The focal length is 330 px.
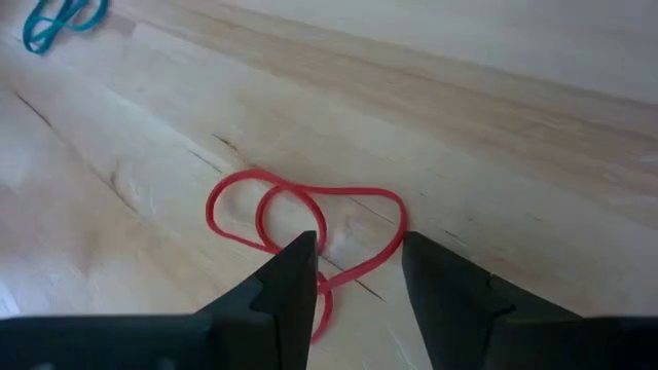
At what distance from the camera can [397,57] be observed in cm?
11.6

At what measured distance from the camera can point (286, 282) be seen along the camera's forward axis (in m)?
0.071

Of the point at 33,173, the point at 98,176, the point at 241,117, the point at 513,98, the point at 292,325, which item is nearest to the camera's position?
the point at 292,325

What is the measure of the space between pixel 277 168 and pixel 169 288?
0.068 meters

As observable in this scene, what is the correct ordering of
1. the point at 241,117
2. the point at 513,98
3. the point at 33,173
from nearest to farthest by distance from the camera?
the point at 513,98, the point at 241,117, the point at 33,173

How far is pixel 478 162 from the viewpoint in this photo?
0.324 ft

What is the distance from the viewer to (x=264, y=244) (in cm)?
12.2

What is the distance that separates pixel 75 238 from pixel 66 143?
57 mm

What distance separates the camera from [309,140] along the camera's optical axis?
4.84 inches

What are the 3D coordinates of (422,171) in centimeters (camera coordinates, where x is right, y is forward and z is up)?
(2.8, 10.5, 0.5)

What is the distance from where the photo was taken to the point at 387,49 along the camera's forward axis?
0.118 meters

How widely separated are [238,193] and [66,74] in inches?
6.19

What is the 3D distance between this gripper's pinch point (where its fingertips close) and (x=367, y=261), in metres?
0.006

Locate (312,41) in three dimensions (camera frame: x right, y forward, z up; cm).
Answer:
(-0.8, 13.1, 5.8)

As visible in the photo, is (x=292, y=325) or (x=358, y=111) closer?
(x=292, y=325)

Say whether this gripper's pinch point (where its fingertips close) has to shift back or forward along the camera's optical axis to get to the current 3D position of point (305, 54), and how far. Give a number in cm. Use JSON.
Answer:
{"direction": "forward", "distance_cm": 2.1}

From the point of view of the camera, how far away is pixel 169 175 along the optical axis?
148mm

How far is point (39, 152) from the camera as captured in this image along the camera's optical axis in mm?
194

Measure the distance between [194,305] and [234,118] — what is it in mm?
77

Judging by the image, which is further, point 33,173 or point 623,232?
point 33,173

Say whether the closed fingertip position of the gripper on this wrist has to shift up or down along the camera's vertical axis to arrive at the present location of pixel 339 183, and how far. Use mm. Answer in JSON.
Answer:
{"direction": "up", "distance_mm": 21}

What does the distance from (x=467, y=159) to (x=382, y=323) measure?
0.056 metres

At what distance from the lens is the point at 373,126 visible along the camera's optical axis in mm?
114

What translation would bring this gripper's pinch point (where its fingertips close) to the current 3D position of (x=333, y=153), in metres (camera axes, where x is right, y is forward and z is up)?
(-0.010, 0.008, 0.031)

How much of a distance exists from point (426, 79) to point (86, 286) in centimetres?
17.5

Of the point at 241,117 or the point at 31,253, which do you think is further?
the point at 31,253

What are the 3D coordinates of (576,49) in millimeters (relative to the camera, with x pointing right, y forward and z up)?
(70, 94, 40)
